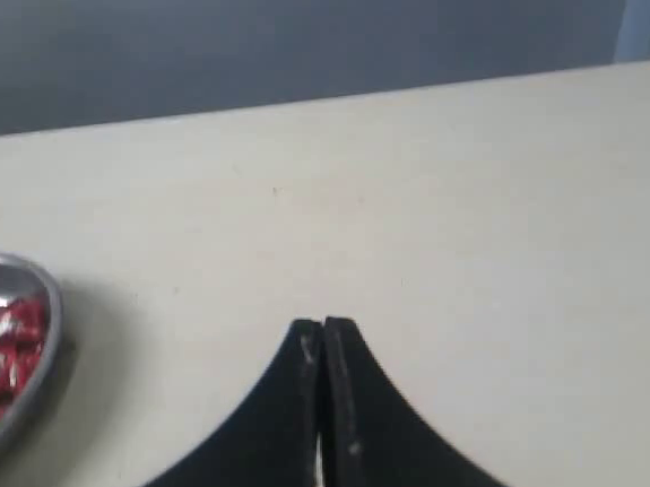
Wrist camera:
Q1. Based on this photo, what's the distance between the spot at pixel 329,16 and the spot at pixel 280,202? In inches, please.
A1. Somewhere around 15.3in.

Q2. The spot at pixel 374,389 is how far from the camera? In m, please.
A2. Depth: 0.088m.

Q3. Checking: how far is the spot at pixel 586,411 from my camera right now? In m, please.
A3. Approximately 0.309m.

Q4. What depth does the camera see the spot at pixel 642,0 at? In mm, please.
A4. 776mm from the camera.

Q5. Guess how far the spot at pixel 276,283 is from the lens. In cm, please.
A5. Around 41.3cm.

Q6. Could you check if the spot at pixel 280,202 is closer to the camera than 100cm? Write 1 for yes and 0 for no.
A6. 1

